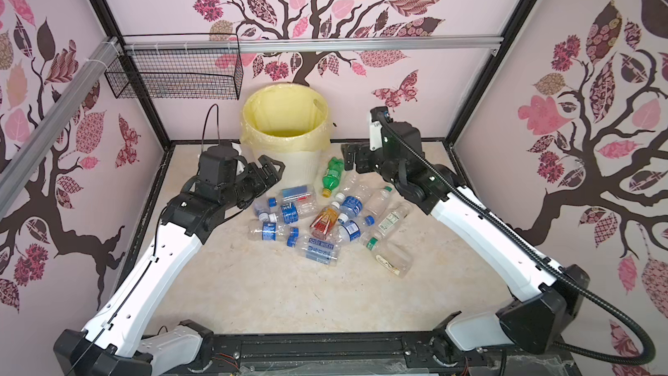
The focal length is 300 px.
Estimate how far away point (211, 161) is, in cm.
51.0
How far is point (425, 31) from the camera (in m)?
0.95
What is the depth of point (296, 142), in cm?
84.1
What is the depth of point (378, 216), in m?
0.97
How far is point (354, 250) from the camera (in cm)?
93.3
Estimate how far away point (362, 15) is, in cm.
90.0
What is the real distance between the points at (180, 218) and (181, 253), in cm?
6.2
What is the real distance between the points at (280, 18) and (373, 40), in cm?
30.3
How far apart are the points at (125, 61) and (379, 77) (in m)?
0.85
